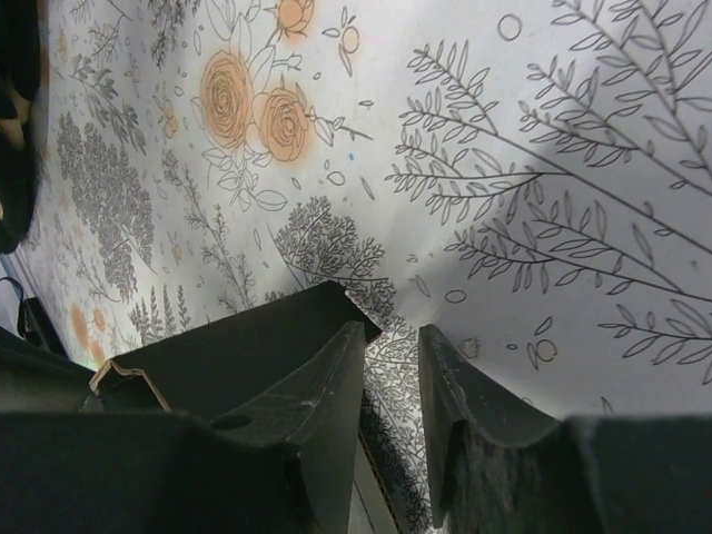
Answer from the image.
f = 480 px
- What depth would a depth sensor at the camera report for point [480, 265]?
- 133 millimeters
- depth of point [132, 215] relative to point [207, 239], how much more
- 58 millimeters
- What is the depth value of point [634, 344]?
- 107 millimeters
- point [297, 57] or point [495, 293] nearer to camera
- Point [495, 293]
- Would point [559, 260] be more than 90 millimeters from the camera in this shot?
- Yes
